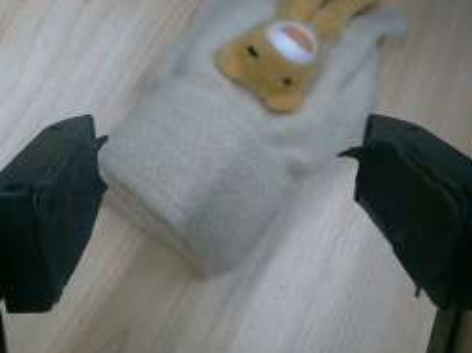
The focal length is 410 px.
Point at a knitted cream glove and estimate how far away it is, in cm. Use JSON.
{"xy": [207, 156], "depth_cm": 15.8}
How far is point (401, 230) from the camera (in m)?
0.09
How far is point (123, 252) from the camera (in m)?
0.18
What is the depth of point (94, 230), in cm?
18.2
